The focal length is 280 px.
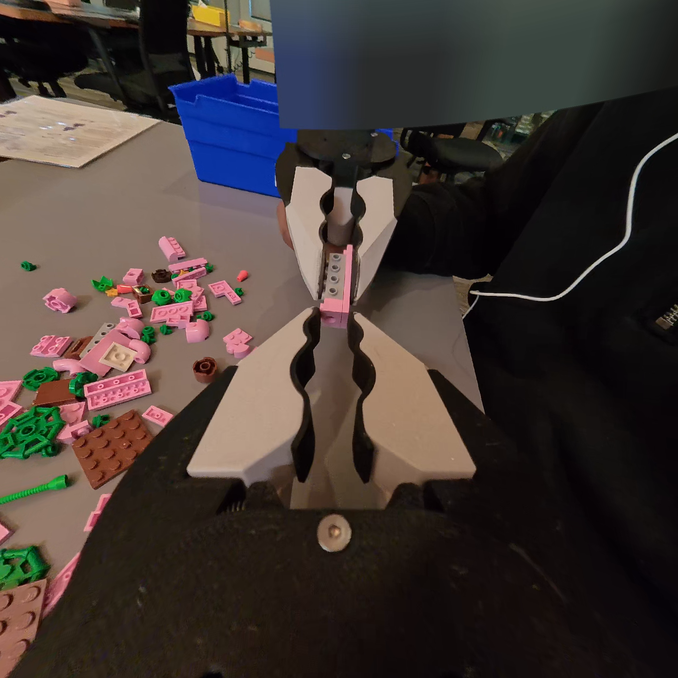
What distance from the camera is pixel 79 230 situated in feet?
0.950

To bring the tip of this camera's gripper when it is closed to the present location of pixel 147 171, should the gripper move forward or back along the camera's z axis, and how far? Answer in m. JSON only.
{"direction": "forward", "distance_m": 0.254}

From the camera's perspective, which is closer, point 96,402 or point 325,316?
point 325,316

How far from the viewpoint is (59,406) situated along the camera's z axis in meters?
0.169

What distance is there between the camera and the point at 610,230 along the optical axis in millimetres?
180

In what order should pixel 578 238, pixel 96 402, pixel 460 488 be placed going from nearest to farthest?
pixel 460 488
pixel 96 402
pixel 578 238

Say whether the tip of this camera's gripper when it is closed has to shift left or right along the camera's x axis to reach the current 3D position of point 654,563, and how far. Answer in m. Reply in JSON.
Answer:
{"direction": "right", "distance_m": 0.145}

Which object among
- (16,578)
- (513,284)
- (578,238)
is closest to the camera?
(16,578)

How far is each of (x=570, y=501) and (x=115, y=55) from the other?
2.776 meters

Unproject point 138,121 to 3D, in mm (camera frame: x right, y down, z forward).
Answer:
(-375, -408, 533)

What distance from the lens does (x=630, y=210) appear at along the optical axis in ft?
0.546

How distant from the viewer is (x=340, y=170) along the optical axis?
20.0cm

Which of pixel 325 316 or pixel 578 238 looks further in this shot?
pixel 578 238

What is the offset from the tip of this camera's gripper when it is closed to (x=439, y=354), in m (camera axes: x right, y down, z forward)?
(0.091, 0.029, 0.107)

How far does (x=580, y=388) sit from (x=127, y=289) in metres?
0.348

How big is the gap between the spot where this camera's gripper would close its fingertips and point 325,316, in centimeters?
0.9

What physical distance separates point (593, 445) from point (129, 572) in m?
0.220

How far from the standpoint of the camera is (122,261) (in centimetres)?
27.0

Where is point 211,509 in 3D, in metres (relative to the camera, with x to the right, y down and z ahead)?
(-0.025, 0.034, 0.057)

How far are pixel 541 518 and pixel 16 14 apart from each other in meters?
2.430

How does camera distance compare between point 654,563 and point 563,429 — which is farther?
point 563,429

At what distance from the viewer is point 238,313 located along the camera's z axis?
25.1cm

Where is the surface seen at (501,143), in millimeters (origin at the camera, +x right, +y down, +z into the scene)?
(2354, -2841, 4128)

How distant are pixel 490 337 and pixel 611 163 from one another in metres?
0.143

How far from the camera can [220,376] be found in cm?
9.0

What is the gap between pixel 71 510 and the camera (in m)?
0.140

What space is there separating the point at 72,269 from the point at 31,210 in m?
0.124
